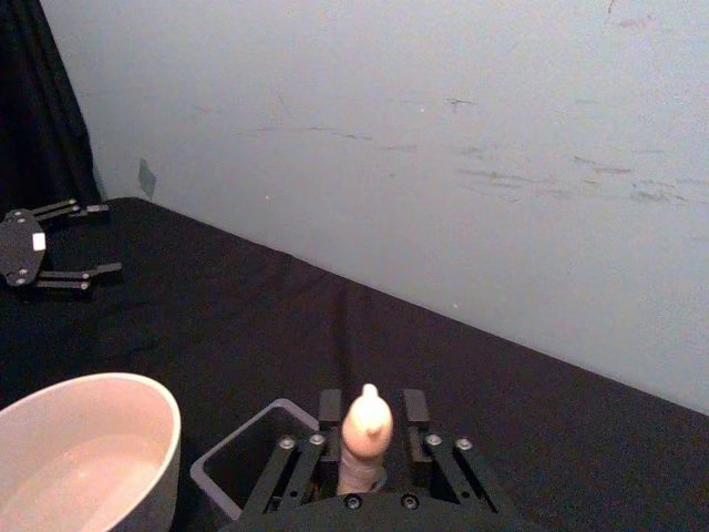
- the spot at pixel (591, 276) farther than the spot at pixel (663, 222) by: 0.048 m
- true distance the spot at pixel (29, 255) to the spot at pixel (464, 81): 0.378 m
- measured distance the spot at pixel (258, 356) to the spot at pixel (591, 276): 0.304 m
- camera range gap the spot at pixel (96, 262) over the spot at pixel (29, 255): 0.270 m
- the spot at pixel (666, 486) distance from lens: 0.291 m
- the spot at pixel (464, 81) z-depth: 0.365 m
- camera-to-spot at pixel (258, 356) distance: 0.416 m
